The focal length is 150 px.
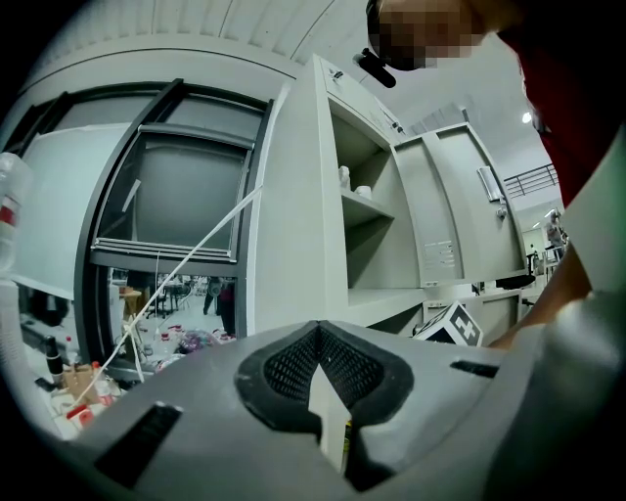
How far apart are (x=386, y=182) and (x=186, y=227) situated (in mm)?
1015

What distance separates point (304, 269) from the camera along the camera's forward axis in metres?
0.185

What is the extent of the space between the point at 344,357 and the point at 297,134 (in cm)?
37.8

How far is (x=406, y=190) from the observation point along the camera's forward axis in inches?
13.48

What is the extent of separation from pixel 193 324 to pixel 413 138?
1.594 metres

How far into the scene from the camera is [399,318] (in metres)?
0.330

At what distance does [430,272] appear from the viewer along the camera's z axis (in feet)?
0.947

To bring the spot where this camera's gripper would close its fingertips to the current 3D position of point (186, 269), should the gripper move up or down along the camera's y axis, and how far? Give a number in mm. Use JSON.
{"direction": "down", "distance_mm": 47}

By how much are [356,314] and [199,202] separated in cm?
102.8

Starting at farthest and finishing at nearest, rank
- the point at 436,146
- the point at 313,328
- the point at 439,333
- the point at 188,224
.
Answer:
the point at 188,224 > the point at 436,146 > the point at 439,333 > the point at 313,328

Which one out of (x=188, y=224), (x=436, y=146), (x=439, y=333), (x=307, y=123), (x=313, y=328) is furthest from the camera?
(x=188, y=224)

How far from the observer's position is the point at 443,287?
0.858ft

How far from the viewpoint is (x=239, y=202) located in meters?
0.790

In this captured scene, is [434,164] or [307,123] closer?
[307,123]

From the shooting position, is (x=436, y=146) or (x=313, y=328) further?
(x=436, y=146)

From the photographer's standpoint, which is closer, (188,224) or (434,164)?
(434,164)

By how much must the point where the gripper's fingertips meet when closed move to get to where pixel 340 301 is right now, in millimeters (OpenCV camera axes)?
(20, 3, 42)

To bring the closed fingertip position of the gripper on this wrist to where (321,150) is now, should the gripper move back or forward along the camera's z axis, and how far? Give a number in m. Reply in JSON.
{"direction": "forward", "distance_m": 0.073}

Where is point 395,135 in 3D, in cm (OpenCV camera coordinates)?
(31.2, -43.8, 44.1)

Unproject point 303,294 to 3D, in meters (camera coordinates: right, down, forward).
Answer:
(-0.013, 0.057, 0.181)

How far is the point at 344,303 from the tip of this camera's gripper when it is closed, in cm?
5.1

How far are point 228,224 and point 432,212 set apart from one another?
0.929 metres

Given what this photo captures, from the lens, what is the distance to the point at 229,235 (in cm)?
77.9

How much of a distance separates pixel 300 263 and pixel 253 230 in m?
0.534

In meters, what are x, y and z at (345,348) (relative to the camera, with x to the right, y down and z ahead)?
(0.018, 0.057, 0.074)

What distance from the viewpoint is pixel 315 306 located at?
0.511 ft

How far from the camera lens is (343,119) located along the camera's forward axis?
0.984 feet
